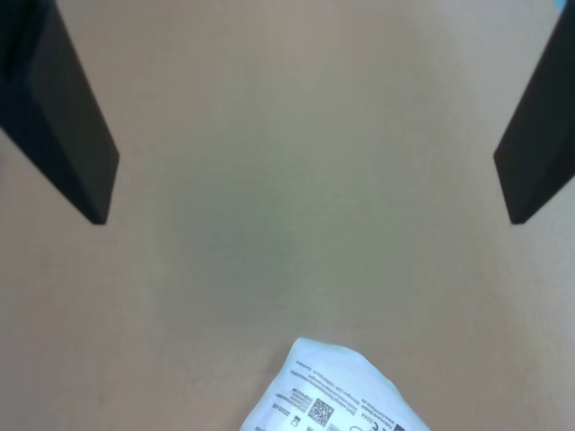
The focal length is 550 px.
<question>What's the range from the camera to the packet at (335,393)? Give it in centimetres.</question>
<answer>It's about 23.8 centimetres away.</answer>
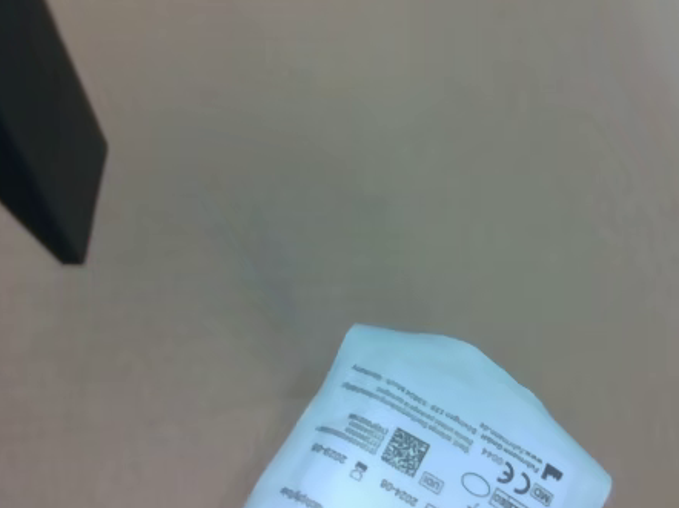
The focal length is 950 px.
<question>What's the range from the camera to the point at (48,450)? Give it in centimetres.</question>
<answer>It's about 23.1 centimetres away.</answer>
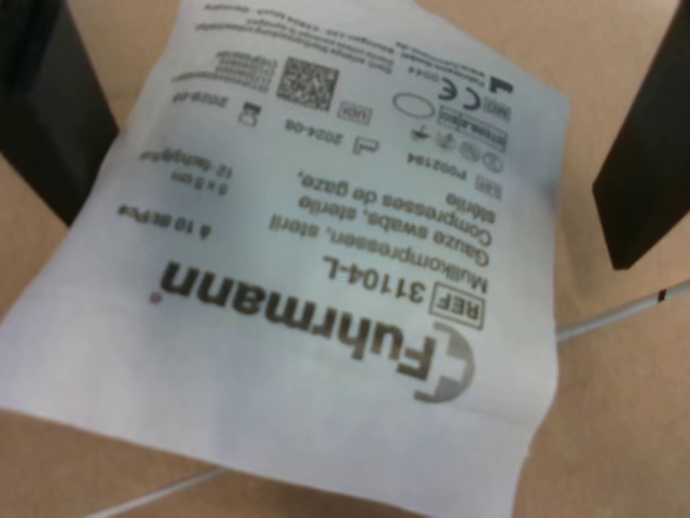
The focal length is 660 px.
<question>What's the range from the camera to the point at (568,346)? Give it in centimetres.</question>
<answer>It's about 12.3 centimetres away.</answer>
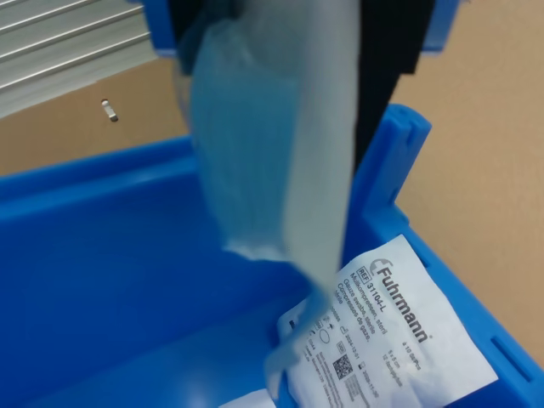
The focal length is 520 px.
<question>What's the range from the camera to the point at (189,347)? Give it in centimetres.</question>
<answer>It's about 27.2 centimetres away.</answer>
